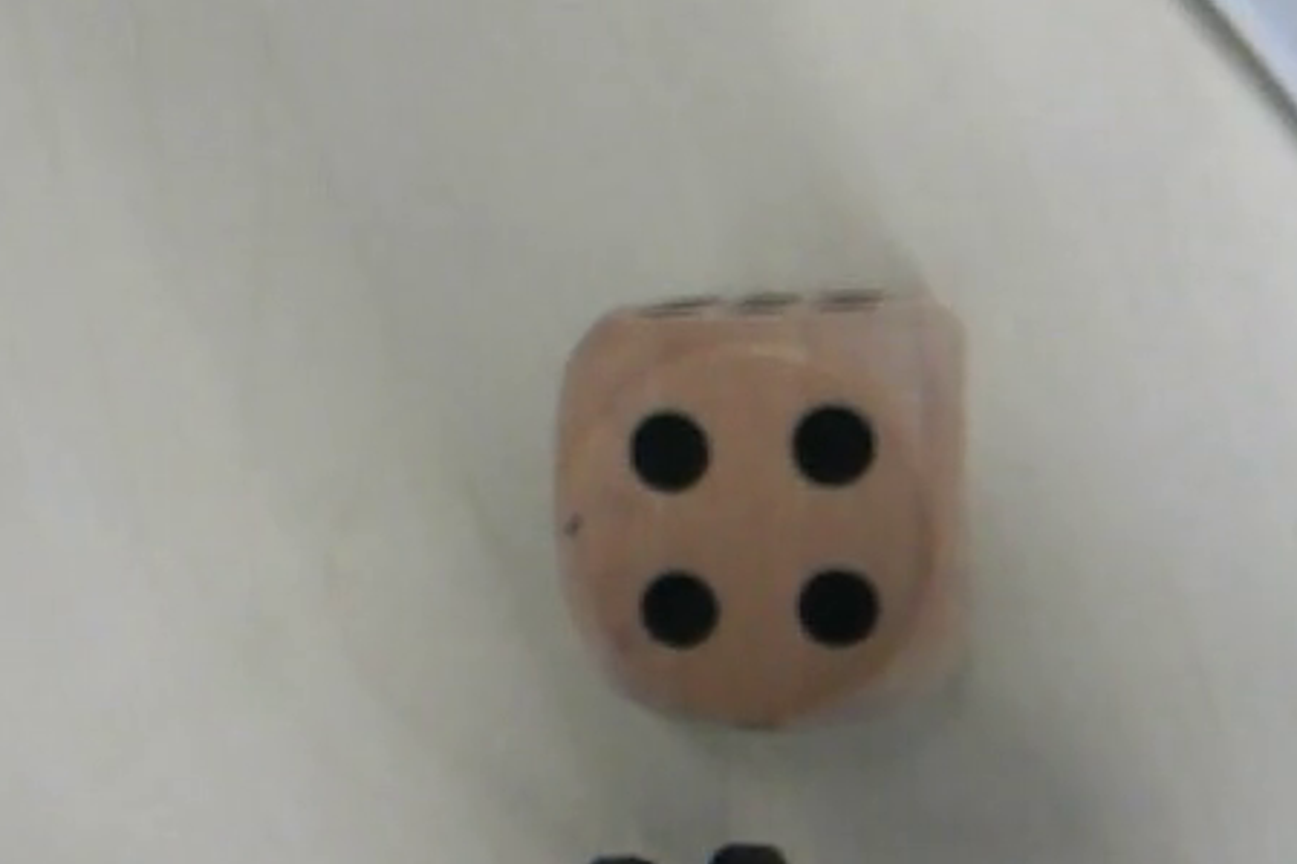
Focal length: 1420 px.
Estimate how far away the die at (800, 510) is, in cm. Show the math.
True size ≈ 3.1 cm
Opposite edges: (556, 510), (960, 510)
Apparent size = 960 − 556 = 404 px
Distance from the camera = focal length × true size ÷ apparent size = 1420 × 3.1 ÷ 404 = 10.9 cm
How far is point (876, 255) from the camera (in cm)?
11.7
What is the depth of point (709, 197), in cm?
11.9
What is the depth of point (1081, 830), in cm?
12.8
